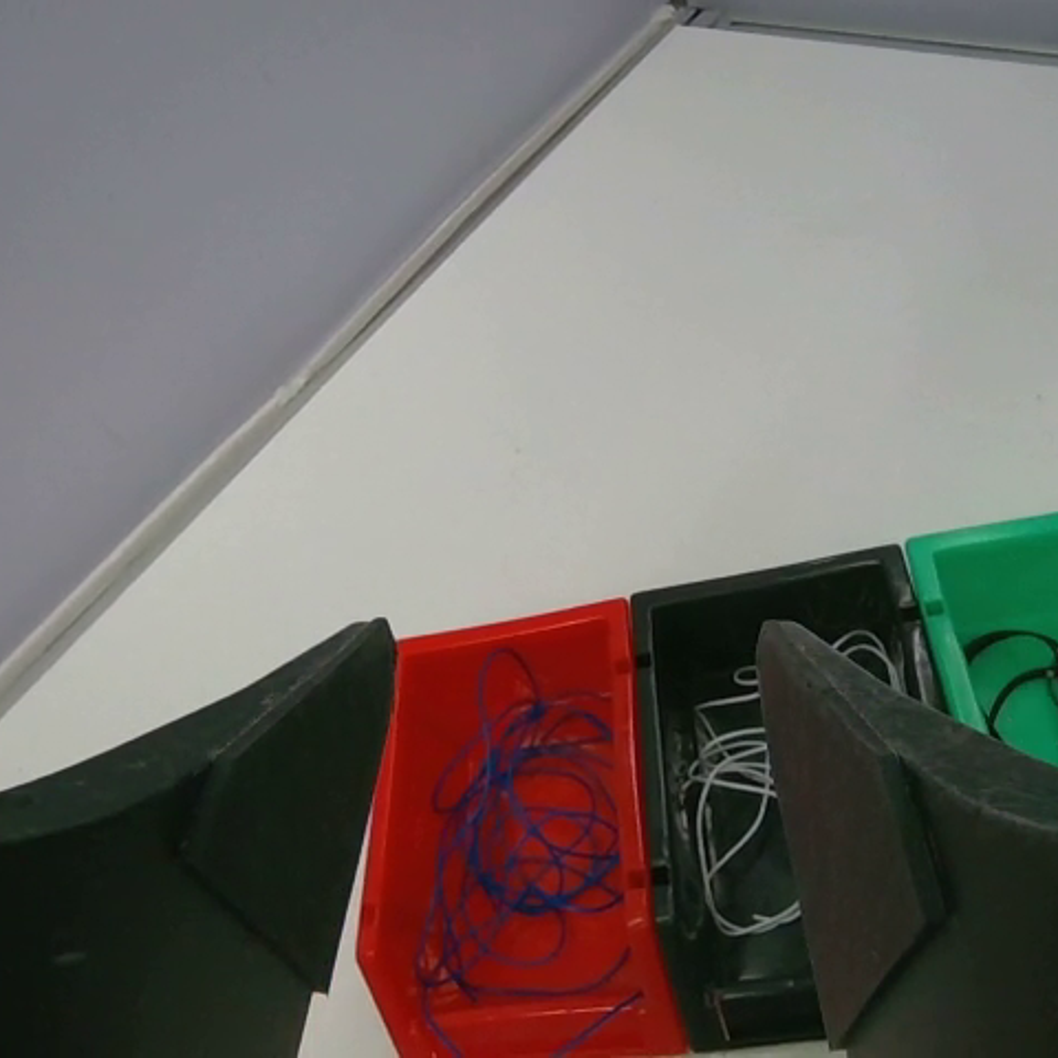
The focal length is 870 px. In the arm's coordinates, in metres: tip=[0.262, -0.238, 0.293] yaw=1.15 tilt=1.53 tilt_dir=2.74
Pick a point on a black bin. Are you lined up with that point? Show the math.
Black bin: at (746, 992)
Going straight down, the gripper lands at: (785, 950)
Gap right in the picture: about -0.011 m
Gap up in the picture: about -0.021 m
Picture right, in the arm's axes = (cos(yaw), sin(yaw)) = (cos(1.15), sin(1.15)) = (0.408, 0.913)
Picture up, in the arm's axes = (-sin(yaw), cos(yaw)) = (-0.913, 0.408)
Move = gap right * picture right + gap up * picture up = -0.011 * (0.408, 0.913) + (-0.021) * (-0.913, 0.408) = (0.015, -0.019) m
Goal = tip + move = (0.262, -0.238) + (0.015, -0.019) = (0.277, -0.257) m
Length of the move = sqrt(0.015^2 + (-0.019)^2) = 0.024 m
Lined up (within 0.02 m)? 0.024 >= 0.02, so no
